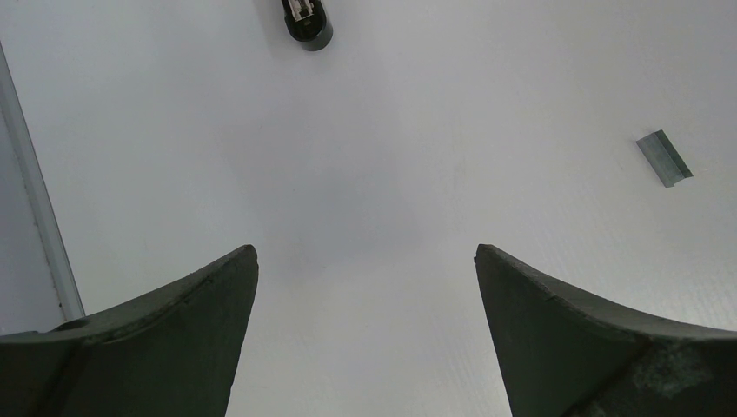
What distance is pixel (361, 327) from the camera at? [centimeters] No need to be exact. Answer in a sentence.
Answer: The depth of pixel (361, 327) is 25 centimeters.
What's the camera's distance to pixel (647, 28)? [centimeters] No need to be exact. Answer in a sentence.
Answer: The camera is separated from pixel (647, 28) by 24 centimeters.
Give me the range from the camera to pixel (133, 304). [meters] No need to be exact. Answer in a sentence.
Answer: In camera coordinates, pixel (133, 304) has a depth of 0.09 meters.
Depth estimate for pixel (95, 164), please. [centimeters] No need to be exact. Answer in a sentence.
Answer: The distance from the camera to pixel (95, 164) is 29 centimeters.
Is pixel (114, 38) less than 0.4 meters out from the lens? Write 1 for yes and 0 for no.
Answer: 1
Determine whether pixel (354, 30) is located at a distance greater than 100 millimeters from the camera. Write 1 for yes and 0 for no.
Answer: 1
